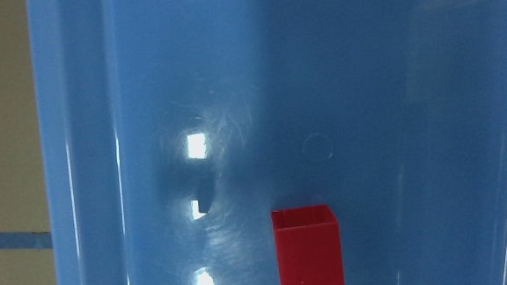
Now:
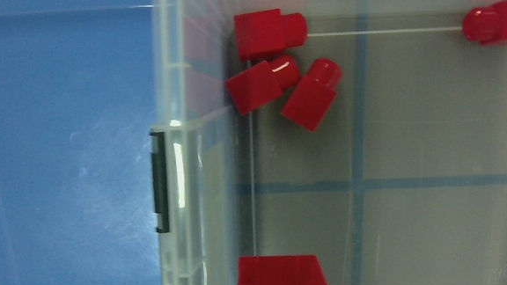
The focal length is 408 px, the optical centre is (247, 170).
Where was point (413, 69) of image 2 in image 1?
out of view
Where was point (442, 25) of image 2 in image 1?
out of view
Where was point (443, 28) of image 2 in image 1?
out of view
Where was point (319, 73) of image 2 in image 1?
out of view
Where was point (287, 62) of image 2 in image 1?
out of view
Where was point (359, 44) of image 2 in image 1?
out of view
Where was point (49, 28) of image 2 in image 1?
out of view
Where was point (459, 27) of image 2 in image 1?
out of view
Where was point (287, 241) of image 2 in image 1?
out of view
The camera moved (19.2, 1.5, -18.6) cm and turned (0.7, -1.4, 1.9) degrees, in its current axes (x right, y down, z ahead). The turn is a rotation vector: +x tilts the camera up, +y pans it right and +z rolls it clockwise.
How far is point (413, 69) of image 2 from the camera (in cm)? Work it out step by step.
In image 1: out of view, so can't triangulate
Depth by eye ≈ 36.0 cm
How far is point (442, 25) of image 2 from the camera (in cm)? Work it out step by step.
In image 1: out of view, so can't triangulate
Depth by eye ≈ 35.3 cm
